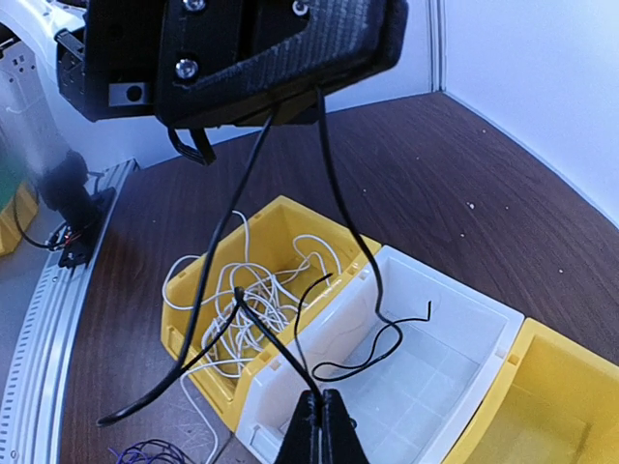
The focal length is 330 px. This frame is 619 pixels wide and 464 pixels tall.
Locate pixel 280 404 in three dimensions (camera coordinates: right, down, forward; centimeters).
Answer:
(-2.4, 12.3, 20.8)

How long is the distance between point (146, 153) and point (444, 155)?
1.969ft

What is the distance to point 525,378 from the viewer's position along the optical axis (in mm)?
200

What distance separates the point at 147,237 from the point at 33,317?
8.93 inches

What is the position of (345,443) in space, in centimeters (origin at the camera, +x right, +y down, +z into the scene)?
(0.7, 4.7, 6.2)

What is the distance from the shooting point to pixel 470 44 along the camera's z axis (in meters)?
0.532

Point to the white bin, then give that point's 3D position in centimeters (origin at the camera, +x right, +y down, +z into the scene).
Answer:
[455, 320], at (10.6, 6.8, 22.5)

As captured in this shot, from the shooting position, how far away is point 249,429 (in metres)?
0.193

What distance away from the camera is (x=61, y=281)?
0.396 m

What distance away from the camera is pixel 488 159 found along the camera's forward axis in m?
0.445

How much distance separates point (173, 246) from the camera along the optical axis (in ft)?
1.358

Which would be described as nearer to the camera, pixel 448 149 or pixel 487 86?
pixel 448 149

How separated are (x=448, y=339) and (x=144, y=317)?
31.8cm

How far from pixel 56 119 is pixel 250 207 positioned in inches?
20.34

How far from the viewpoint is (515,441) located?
0.183 m

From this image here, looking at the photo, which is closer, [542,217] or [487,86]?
[542,217]

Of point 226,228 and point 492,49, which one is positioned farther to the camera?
point 492,49

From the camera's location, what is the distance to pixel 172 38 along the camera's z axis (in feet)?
0.267
